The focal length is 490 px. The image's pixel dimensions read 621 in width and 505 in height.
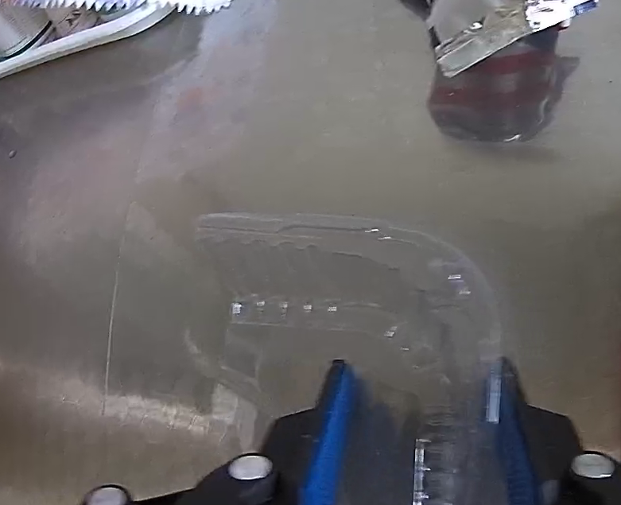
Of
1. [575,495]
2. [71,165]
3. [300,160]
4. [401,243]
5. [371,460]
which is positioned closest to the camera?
[575,495]

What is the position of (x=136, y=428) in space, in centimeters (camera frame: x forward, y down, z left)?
(14.2, 5.4, 5.8)

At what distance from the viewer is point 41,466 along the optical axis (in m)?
0.145

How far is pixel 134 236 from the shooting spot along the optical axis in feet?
0.558

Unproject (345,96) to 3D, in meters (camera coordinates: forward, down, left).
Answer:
(0.174, -0.057, -0.011)

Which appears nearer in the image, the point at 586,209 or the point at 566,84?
the point at 586,209

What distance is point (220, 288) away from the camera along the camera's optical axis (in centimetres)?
15.4

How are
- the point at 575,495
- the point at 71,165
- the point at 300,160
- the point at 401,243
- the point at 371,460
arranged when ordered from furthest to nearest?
1. the point at 71,165
2. the point at 300,160
3. the point at 401,243
4. the point at 371,460
5. the point at 575,495

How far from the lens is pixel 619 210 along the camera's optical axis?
0.132 m

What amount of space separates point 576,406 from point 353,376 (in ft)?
0.206

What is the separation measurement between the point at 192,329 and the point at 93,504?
0.082 meters

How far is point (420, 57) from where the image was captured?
6.87 inches

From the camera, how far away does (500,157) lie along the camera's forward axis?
0.491 ft

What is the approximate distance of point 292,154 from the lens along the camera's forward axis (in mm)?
168

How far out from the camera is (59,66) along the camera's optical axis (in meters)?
0.230

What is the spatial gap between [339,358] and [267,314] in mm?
26

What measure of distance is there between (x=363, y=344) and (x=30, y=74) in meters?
0.242

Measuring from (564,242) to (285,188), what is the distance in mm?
92

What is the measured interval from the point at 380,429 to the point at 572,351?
0.190 feet

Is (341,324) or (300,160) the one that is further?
(300,160)

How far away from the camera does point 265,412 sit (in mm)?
135

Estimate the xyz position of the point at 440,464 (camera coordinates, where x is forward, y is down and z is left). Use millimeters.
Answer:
(118, 57, -32)

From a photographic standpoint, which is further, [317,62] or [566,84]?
[317,62]
